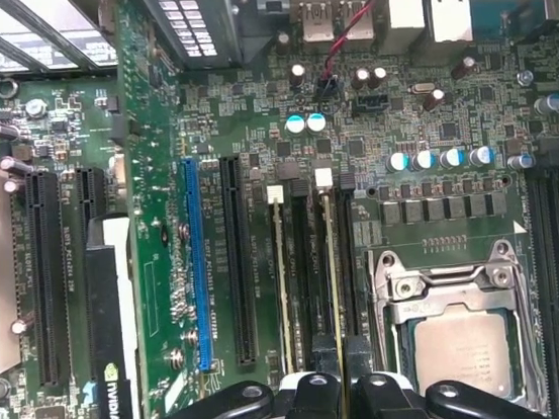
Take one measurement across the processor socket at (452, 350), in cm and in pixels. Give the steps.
Real span ~ 4.4 cm
Edges: (415, 350), (508, 350)
Apparent span = 508 - 415 = 93 px
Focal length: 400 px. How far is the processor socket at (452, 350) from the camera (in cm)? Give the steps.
Distance = focal length * real span / apparent span = 400 * 4.4 / 93 = 18.9 cm
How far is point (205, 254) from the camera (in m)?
0.18
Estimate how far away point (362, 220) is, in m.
0.19
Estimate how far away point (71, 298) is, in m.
0.17
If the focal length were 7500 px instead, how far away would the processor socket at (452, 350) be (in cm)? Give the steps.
Distance = focal length * real span / apparent span = 7500 * 4.4 / 93 = 354.8 cm
